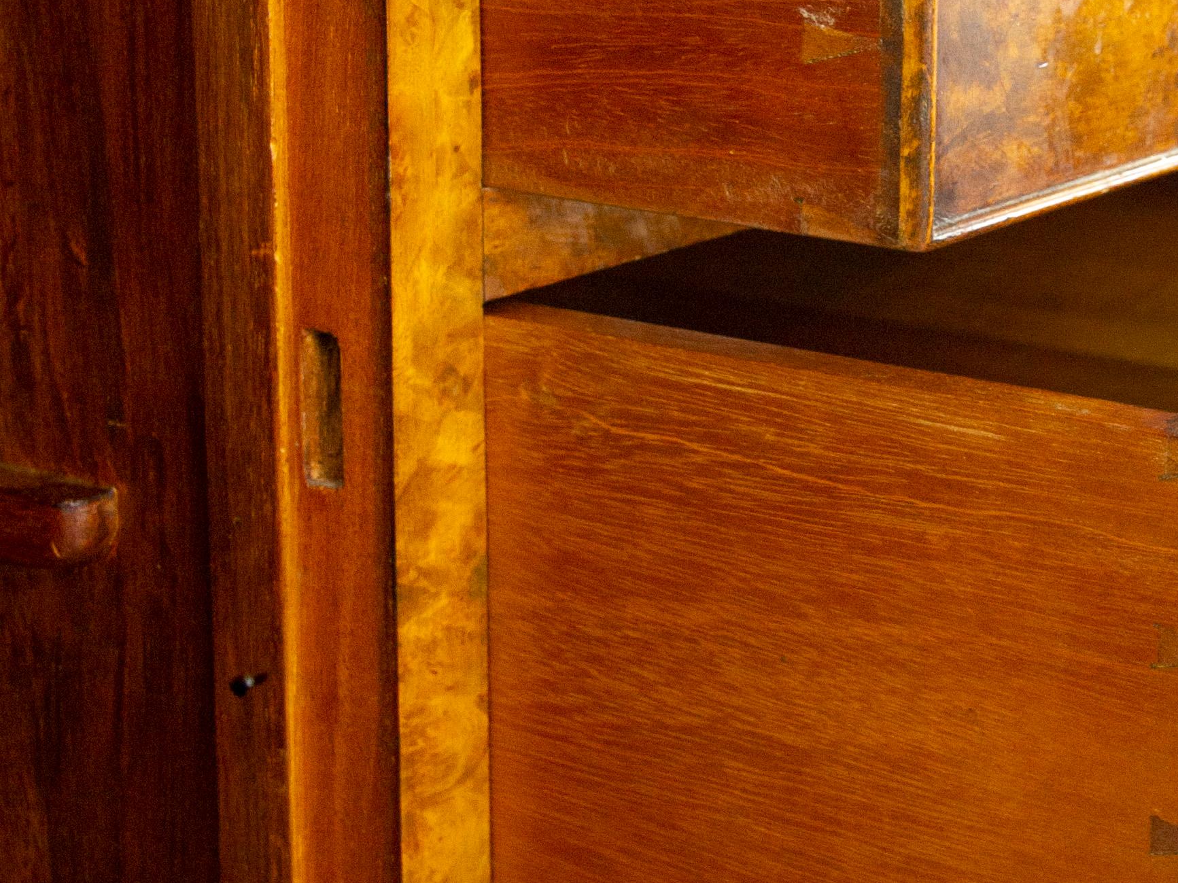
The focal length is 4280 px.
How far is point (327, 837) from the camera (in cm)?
107.8
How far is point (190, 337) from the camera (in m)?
1.069
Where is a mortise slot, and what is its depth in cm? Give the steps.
Location: (321, 408)
Opposite edges: (318, 334), (323, 487)
Apparent size = √((323 - 318)² + (487 - 334)²) = 153 px
Actual size ≈ 3.8 cm
Depth = focal length × actual size / apparent size = 4280 × 3.8 / 153 = 106.3 cm
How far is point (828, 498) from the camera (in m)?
1.056
